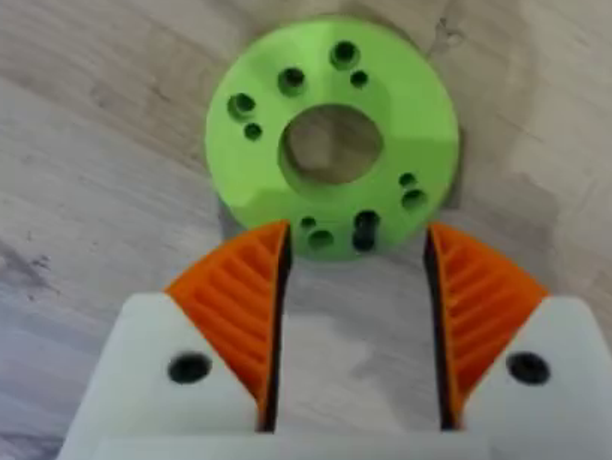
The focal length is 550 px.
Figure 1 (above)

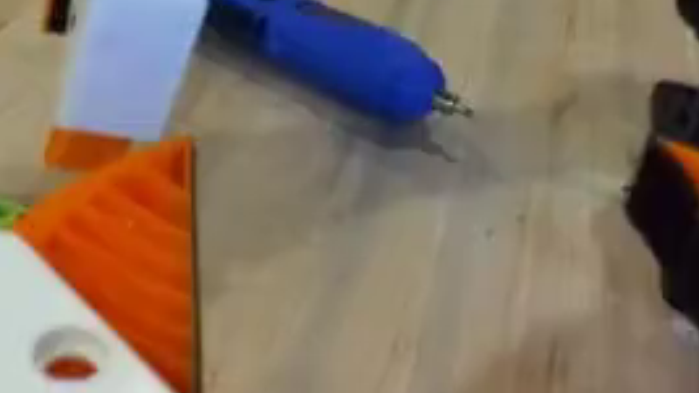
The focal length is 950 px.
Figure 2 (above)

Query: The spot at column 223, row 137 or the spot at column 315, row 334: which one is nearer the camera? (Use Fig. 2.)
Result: Comparing the spot at column 223, row 137 and the spot at column 315, row 334, the smaller distance from the camera belongs to the spot at column 315, row 334.
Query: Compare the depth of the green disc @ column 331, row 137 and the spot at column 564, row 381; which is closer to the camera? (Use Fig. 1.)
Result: Between the green disc @ column 331, row 137 and the spot at column 564, row 381, the one more in the foreground is the spot at column 564, row 381.
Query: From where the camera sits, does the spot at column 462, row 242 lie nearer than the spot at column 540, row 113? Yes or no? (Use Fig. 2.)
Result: yes
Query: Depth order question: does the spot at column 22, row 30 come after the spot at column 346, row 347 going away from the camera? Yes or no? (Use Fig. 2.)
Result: yes
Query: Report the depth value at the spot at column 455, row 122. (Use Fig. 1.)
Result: The picture puts the spot at column 455, row 122 at a depth of 19.0 centimeters.
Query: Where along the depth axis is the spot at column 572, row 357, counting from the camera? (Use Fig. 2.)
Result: The range from the camera to the spot at column 572, row 357 is 42.4 centimeters.
